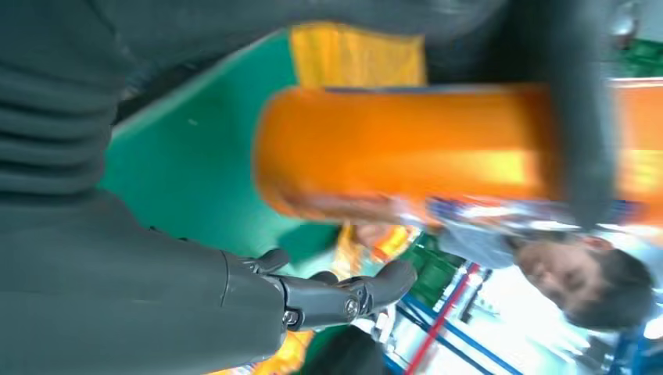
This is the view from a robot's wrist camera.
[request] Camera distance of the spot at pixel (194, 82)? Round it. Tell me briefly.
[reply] The estimated depth of the spot at pixel (194, 82) from the camera is 31 centimetres.
